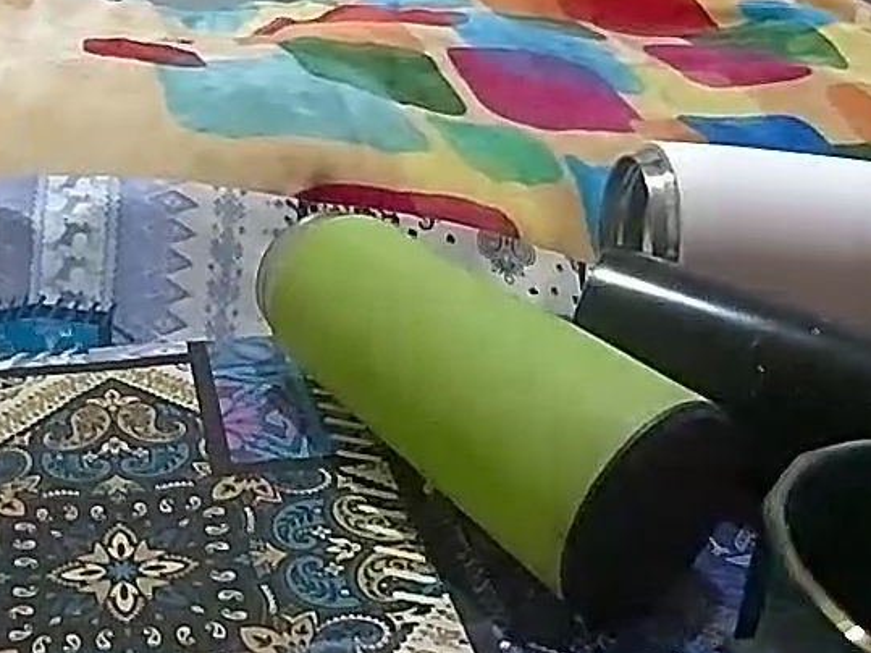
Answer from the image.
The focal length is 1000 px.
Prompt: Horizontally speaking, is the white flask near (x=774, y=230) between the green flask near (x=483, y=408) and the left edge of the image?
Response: no

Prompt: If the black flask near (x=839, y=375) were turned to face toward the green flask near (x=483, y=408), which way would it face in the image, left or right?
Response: left

